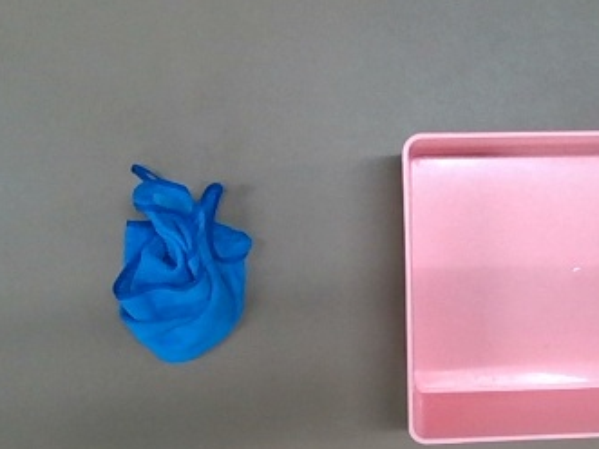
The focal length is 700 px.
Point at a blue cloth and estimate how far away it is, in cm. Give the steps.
Pixel: (180, 277)
Edges: (169, 360), (194, 198)
Size in pixels = √((194 − 169)² + (360 − 198)²) = 164 px
True size ≈ 14.8 cm
Distance from the camera = focal length × true size / size in pixels = 700 × 14.8 / 164 = 63.2 cm
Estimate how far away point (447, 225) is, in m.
0.62
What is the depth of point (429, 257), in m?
0.63
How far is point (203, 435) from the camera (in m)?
0.66
